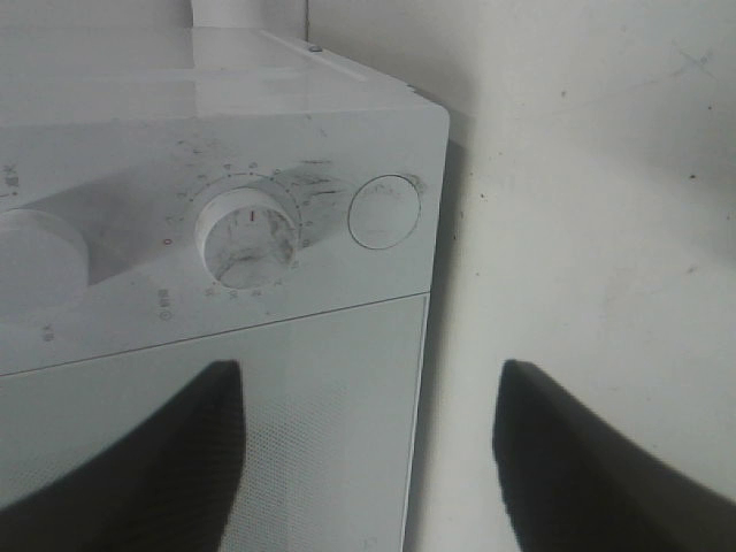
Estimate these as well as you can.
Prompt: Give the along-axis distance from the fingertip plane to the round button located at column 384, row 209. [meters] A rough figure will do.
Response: 0.14 meters ahead.

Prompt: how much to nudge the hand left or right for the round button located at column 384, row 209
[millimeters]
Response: Best guess: 10 millimeters to the right.

